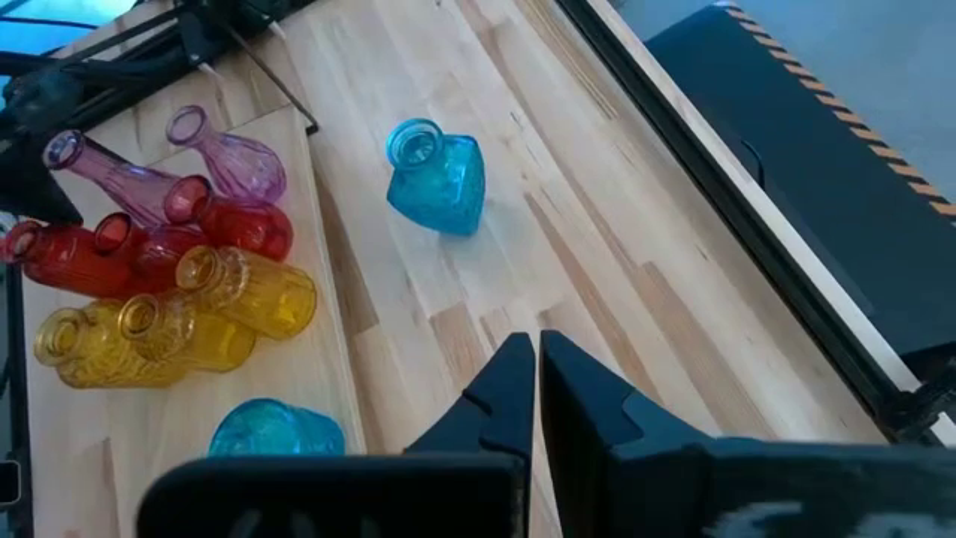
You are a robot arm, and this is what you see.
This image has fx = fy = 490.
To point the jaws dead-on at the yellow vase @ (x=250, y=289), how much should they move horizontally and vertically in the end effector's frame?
19.0 cm to the left, 8.6 cm down.
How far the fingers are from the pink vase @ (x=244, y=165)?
41.8 cm.
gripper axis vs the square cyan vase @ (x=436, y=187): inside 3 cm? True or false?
False.
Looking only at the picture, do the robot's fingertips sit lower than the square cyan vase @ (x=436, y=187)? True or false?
True.
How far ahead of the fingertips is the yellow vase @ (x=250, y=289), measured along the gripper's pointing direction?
24.0 cm.
